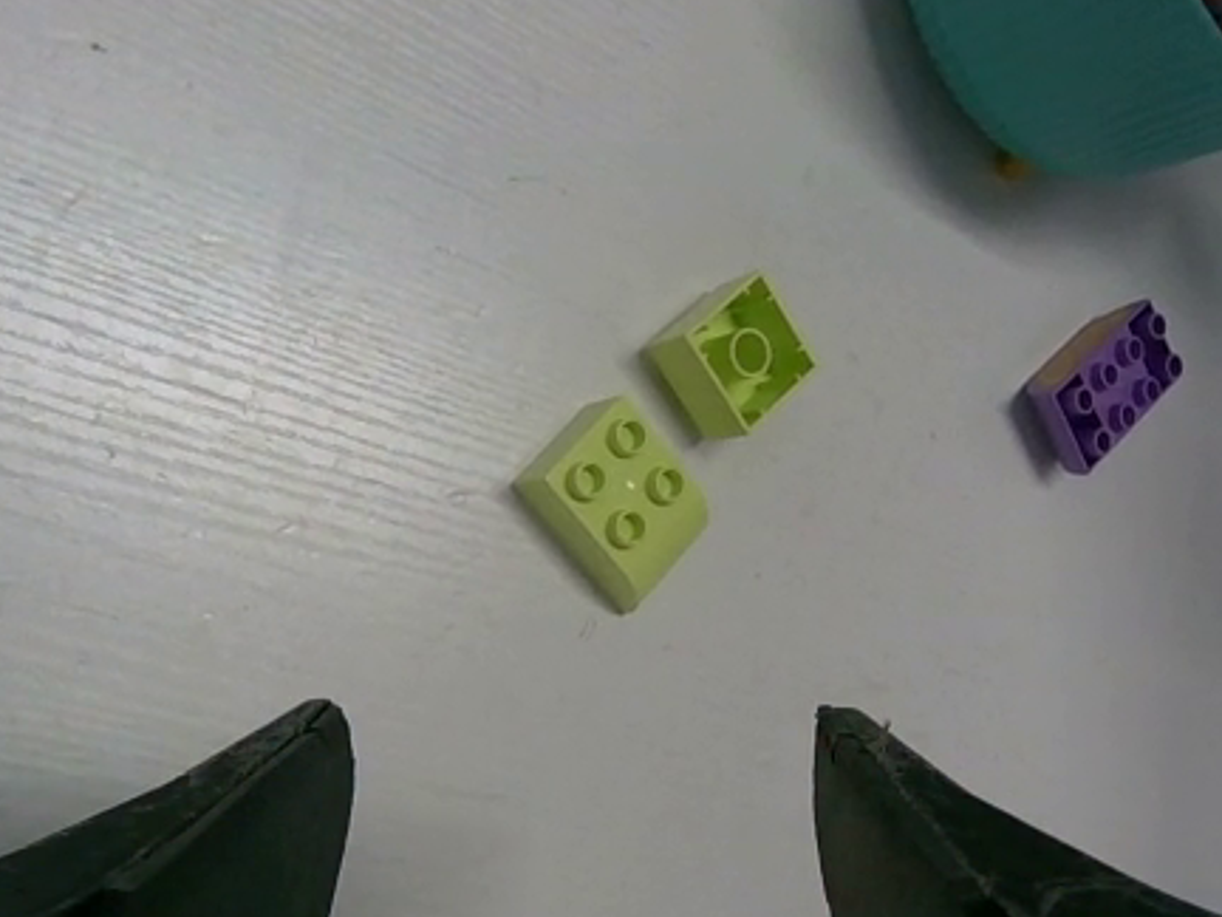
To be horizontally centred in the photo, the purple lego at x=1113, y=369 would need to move left.
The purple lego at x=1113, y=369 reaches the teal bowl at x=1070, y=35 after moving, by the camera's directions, 4.6cm to the left, 7.1cm up and 7.9cm back.
